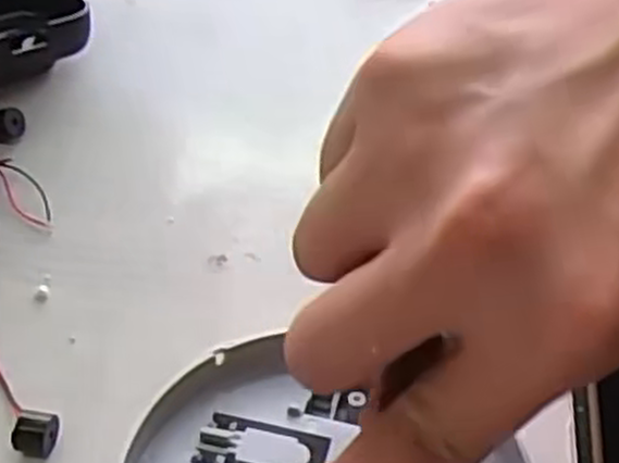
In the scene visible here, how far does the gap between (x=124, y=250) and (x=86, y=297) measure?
0.022 meters

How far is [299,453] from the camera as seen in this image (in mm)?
238

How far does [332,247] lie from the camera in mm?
202

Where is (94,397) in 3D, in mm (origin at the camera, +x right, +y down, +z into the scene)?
(-66, 51, 275)

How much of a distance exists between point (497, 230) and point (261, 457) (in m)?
0.109

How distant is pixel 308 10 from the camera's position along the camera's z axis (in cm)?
39.2

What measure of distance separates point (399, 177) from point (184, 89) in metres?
0.200

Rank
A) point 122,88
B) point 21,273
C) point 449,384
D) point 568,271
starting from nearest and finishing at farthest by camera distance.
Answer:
point 568,271 → point 449,384 → point 21,273 → point 122,88

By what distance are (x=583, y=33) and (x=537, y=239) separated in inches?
2.18

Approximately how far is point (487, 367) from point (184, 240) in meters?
0.159

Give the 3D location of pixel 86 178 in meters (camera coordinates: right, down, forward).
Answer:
(-0.083, -0.020, 0.329)

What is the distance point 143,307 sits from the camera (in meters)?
0.292

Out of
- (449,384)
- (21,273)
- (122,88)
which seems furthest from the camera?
(122,88)

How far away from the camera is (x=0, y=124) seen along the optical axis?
334 millimetres

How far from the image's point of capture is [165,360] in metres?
0.283

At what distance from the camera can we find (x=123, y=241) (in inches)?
12.21

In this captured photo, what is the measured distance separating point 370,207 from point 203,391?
0.309ft

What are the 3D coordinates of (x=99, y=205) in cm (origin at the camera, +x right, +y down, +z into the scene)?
(-7.7, -1.0, 32.2)

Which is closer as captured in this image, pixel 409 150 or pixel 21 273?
pixel 409 150

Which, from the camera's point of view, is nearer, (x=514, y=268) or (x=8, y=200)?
(x=514, y=268)

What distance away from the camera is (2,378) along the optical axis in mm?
278

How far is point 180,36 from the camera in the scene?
38.6 centimetres

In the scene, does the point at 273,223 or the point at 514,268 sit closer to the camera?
the point at 514,268
